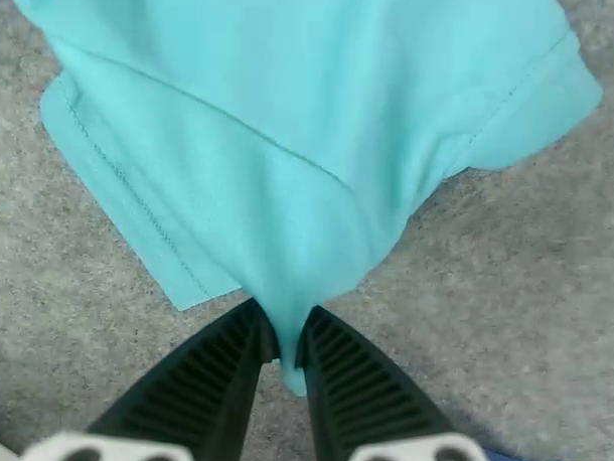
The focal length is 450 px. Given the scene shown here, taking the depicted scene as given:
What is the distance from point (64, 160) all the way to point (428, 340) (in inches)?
8.00

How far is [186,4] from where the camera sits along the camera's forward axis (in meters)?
0.167

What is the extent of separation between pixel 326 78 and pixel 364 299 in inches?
4.64

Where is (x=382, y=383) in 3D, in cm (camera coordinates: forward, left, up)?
(9.5, -1.6, -3.2)

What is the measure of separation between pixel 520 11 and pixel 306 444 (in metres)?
0.249

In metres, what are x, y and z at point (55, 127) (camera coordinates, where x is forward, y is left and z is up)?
(0.199, 0.108, 0.045)

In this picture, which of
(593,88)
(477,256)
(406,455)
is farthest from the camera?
(477,256)

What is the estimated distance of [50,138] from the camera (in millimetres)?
202

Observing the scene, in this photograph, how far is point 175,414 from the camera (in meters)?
0.085

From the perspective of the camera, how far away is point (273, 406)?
26.2cm

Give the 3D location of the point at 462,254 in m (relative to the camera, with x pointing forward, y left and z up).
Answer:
(0.234, -0.081, -0.012)

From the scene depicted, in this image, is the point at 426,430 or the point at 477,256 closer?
the point at 426,430

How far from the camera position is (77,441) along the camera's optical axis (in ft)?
0.239

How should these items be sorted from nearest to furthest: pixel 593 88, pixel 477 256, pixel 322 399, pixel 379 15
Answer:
pixel 322 399
pixel 379 15
pixel 593 88
pixel 477 256

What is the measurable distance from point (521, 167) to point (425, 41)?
85 mm

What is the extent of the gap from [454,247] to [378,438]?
0.167 m

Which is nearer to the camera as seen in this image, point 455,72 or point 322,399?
point 322,399

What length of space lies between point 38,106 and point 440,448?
0.203 m

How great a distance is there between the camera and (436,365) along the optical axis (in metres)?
0.257

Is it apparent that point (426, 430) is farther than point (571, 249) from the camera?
No

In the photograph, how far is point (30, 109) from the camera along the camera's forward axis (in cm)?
19.7

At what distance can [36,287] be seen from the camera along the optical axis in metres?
0.224

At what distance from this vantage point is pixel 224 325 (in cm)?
11.4
